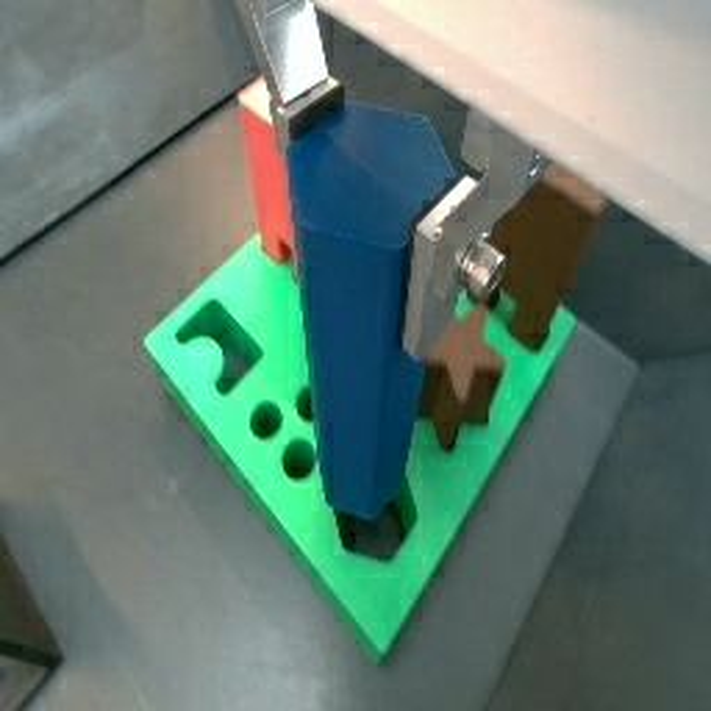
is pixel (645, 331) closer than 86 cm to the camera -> yep
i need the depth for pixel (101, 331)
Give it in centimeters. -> 38.3 cm
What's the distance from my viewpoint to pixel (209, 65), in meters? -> 0.517 m
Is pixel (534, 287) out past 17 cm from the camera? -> yep
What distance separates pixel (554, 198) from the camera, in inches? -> 9.5 in
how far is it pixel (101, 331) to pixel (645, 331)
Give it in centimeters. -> 46.3 cm
